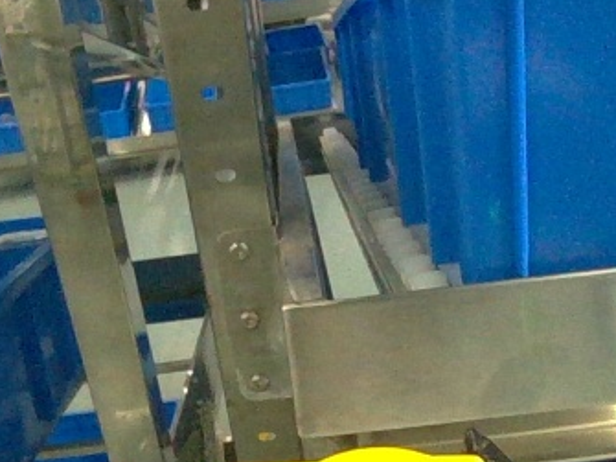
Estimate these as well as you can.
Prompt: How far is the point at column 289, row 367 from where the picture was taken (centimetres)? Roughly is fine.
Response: 37 centimeters.

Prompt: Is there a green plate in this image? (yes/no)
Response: No.

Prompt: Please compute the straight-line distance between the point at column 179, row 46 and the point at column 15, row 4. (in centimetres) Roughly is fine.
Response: 9 centimeters.

